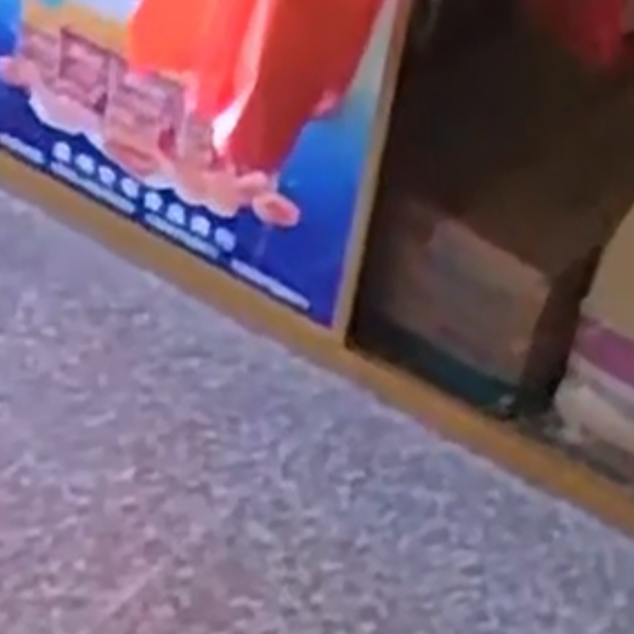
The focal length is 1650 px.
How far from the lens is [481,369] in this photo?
1630 millimetres

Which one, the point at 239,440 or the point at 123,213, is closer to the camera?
the point at 239,440

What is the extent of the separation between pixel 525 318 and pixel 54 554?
48.8 cm

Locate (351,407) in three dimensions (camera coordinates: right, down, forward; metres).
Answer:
(0.033, 0.087, 1.610)

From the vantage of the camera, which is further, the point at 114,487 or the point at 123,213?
the point at 123,213

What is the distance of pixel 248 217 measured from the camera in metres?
1.646

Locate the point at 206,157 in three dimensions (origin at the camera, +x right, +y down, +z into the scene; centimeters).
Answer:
(-10.8, -15.6, 160.3)

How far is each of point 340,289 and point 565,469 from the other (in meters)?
0.286

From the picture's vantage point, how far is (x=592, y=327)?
150.7 centimetres

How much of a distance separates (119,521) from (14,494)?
3.79 inches

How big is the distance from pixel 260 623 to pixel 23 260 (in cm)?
55.3

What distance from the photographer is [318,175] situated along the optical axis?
163.2 centimetres

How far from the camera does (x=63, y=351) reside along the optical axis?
1624mm

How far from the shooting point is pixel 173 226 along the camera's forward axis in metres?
1.726

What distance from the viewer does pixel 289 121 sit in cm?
147.8

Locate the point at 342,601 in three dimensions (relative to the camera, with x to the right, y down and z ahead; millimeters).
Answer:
(21, 240, 1421)

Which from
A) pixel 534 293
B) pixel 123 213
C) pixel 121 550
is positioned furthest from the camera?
pixel 123 213

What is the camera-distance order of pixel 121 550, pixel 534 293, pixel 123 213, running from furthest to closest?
1. pixel 123 213
2. pixel 534 293
3. pixel 121 550

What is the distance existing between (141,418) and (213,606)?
24.6 centimetres

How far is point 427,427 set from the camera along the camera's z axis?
1621 mm

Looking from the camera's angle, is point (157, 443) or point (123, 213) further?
point (123, 213)

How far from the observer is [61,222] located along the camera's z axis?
1.814 meters

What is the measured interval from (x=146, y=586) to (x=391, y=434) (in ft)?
1.040
